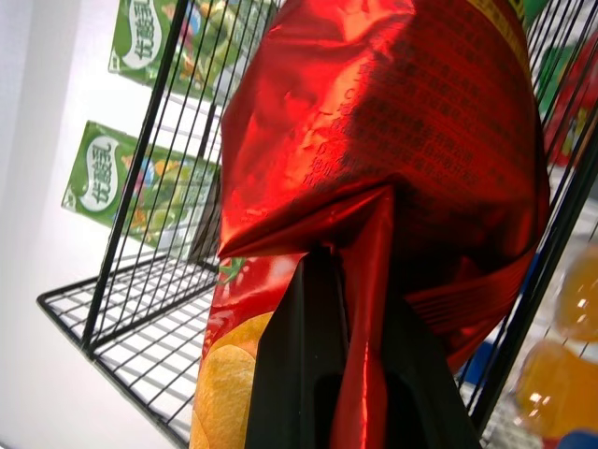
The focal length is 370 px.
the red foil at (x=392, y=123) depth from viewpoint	7 cm.
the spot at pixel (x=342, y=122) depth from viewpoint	7 cm.
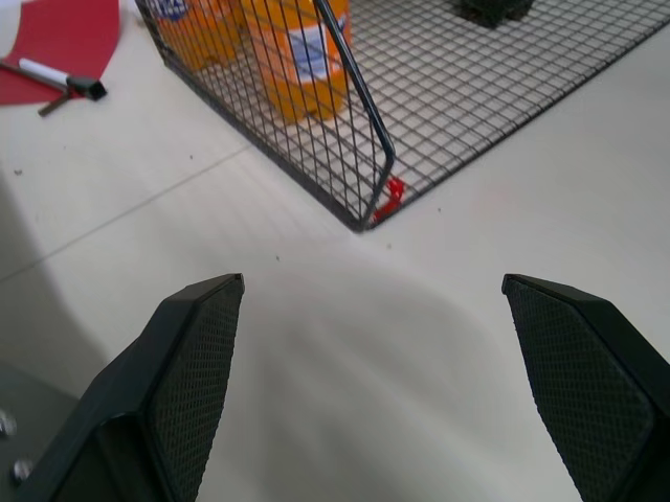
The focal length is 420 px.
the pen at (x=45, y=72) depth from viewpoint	35 cm.
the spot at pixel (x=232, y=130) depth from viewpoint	29 cm.
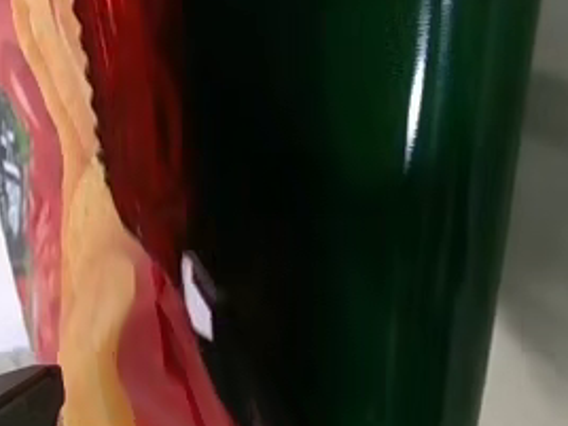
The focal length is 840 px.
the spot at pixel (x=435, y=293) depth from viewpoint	10 cm.
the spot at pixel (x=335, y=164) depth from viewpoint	10 cm.
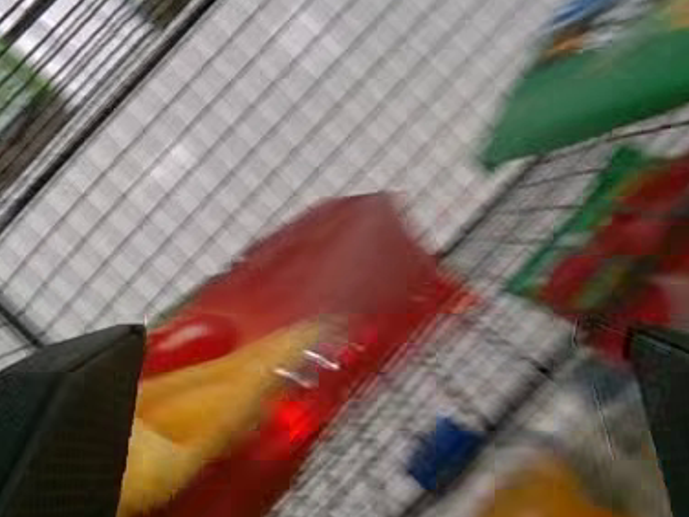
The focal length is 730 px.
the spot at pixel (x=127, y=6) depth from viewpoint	28 cm.
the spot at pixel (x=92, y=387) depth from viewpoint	8 cm.
